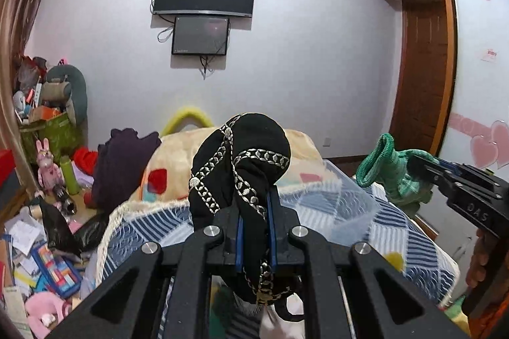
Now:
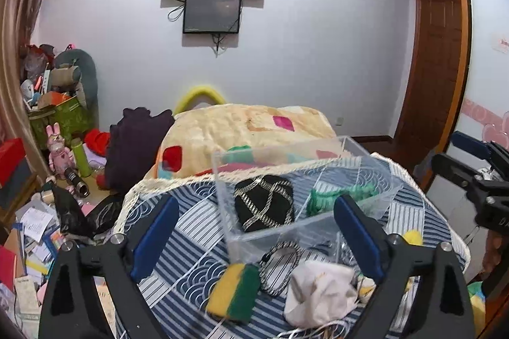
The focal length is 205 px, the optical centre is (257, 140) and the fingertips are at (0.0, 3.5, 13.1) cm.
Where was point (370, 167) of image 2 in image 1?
[350, 190]
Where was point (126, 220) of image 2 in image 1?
[109, 240]
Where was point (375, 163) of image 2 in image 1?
[355, 186]
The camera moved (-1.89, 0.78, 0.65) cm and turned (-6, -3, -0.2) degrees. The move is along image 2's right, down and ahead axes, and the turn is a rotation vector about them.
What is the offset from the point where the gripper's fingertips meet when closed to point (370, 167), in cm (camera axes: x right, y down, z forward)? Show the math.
Same point in image 1: (350, 190)
Lens distortion: too large to triangulate
Depth by eye ≈ 30.7 cm
Right of the camera ≈ 19.2 cm
Down from the camera ≈ 4.5 cm
Offset = (right, down, depth) − fingertips = (19.2, 4.5, 30.7) − (0.0, 3.5, 13.1) = (19.2, 1.0, 17.6) cm
Would the fingertips close on that exact spot? no
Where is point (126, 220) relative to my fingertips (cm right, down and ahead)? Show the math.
Same point in image 1: (109, 240)
Lens distortion: too large to triangulate
Depth by eye ≈ 26.4 cm
Right of the camera ≈ -21.3 cm
Down from the camera ≈ 13.0 cm
Offset = (right, down, depth) − fingertips = (-21.3, 13.0, 26.4) − (0.0, 3.5, 13.1) = (-21.3, 9.5, 13.3) cm
Would the fingertips close on that exact spot? no
